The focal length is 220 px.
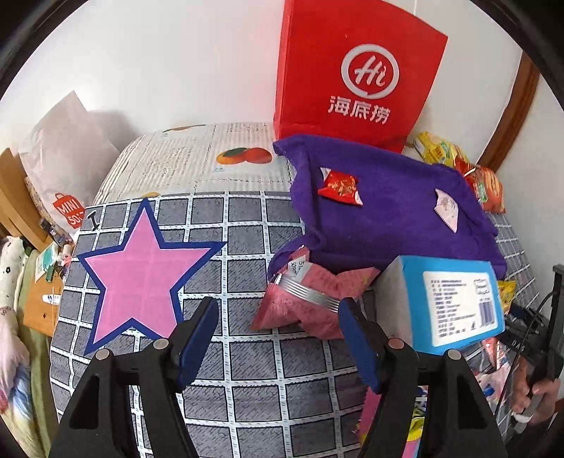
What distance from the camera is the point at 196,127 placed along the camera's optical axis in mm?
347

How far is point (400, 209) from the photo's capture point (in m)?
0.268

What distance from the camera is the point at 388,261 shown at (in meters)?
0.183

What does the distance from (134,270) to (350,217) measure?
251 millimetres

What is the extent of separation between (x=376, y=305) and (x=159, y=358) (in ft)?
0.624

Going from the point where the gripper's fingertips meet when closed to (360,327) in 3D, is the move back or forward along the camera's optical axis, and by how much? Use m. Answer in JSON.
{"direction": "back", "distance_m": 0.047}

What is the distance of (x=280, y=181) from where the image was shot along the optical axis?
276 mm

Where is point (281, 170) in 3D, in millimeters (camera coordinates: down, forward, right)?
(-102, 290, 4)

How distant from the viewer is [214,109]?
1.105 feet

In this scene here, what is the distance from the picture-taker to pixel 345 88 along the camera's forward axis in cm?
22.4

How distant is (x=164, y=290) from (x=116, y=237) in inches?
3.99

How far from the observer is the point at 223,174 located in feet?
0.899

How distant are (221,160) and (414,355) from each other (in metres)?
0.316

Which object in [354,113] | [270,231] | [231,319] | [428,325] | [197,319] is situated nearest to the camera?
[197,319]

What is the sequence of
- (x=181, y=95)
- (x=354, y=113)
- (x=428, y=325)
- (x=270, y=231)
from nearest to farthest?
1. (x=428, y=325)
2. (x=270, y=231)
3. (x=354, y=113)
4. (x=181, y=95)

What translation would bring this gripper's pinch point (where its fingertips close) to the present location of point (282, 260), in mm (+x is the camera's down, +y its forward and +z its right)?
(-21, 53, 4)

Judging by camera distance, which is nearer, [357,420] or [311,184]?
[357,420]

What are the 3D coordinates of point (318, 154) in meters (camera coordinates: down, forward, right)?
(-0.129, 0.288, 0.057)

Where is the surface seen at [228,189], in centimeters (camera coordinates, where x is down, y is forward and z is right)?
(-6.8, 25.9, -6.1)

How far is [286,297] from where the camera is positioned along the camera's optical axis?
15.5 centimetres

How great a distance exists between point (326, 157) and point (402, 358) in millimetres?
285

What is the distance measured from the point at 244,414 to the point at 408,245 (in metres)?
0.251

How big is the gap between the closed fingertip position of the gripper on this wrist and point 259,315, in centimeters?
5.2

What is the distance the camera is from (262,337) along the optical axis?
0.558ft

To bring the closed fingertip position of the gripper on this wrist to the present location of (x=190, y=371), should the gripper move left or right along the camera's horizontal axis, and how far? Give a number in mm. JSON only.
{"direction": "left", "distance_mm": 33}

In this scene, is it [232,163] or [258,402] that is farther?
[232,163]

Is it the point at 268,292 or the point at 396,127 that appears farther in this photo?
the point at 396,127
